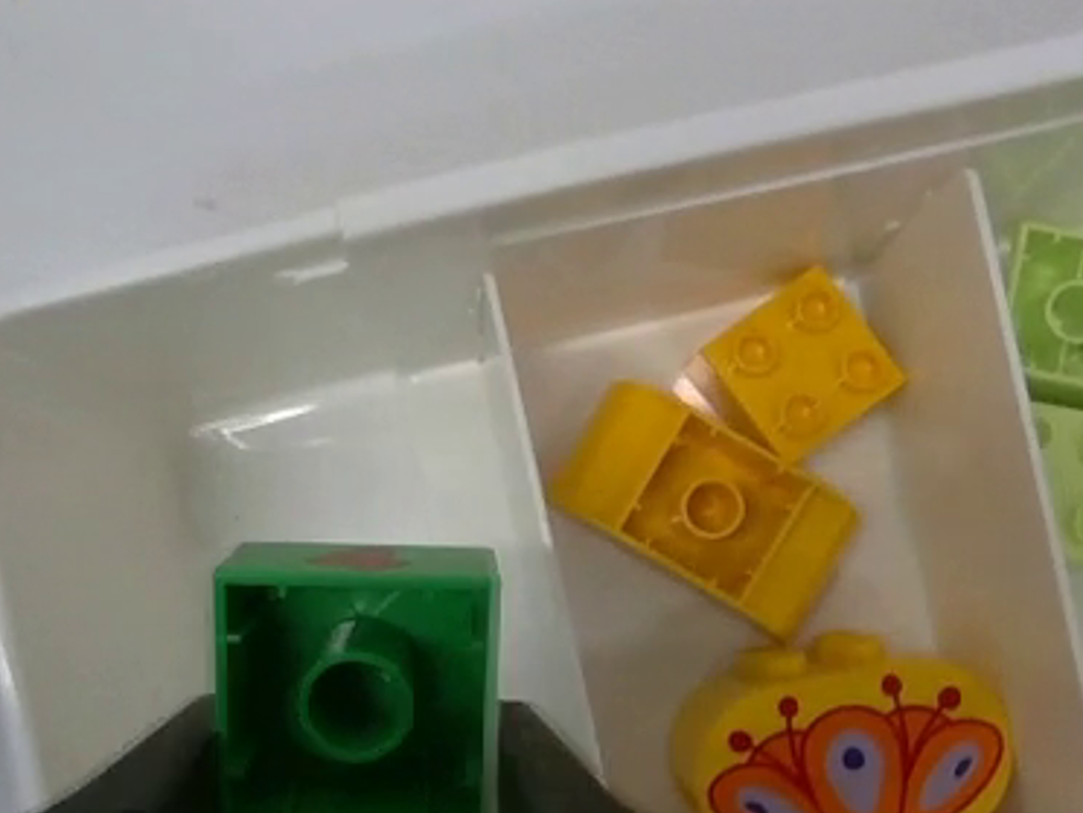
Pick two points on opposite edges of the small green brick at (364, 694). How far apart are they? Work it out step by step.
Physical size ≈ 3.2 cm
Opposite edges: (216, 694), (493, 694)
Apparent size = 493 - 216 = 277 px
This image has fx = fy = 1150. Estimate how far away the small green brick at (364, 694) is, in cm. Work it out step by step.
Distance from the camera = focal length × physical size / apparent size = 1150 × 3.2 / 277 = 13.3 cm
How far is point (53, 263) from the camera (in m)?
0.276
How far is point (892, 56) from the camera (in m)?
0.266
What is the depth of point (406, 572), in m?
0.132
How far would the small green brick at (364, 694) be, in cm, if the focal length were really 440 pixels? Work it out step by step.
Distance from the camera = focal length × physical size / apparent size = 440 × 3.2 / 277 = 5.1 cm
